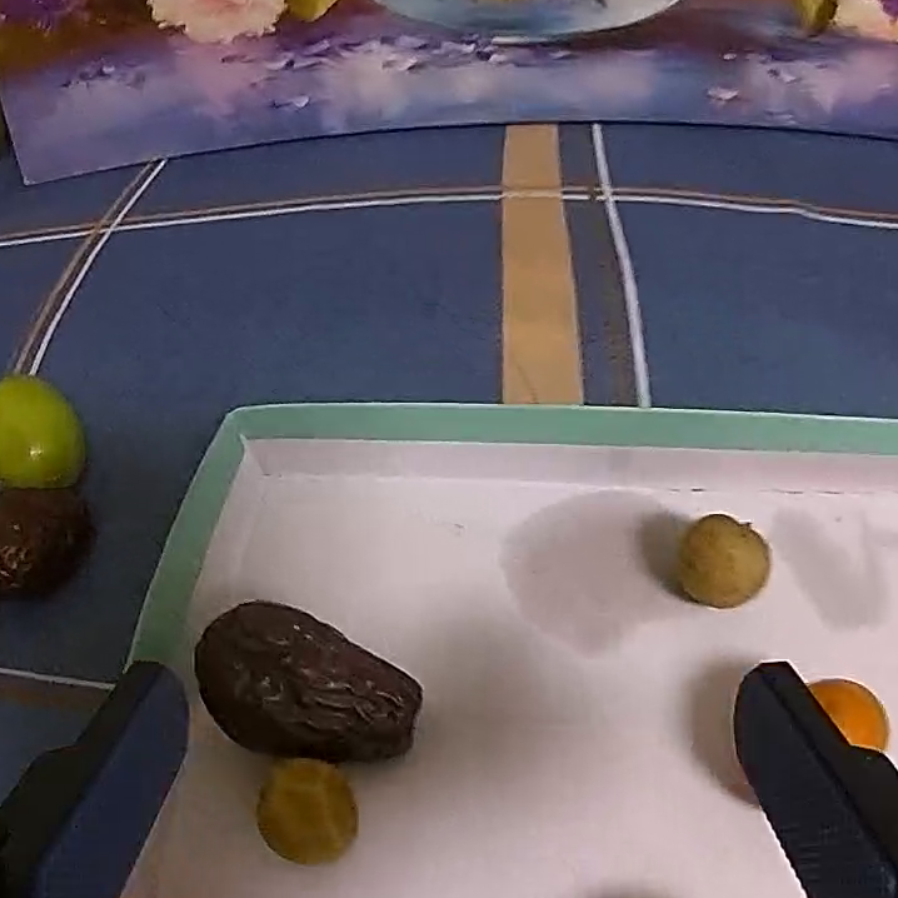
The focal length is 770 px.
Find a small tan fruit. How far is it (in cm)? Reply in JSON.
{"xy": [726, 562], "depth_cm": 18.2}
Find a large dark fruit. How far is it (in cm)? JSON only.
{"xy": [307, 699], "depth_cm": 16.6}
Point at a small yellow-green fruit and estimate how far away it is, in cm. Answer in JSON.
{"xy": [310, 812], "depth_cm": 15.4}
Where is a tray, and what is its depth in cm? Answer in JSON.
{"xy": [711, 430], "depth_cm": 20.6}
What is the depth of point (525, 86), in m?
0.346
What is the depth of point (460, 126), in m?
0.363
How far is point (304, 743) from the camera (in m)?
0.166
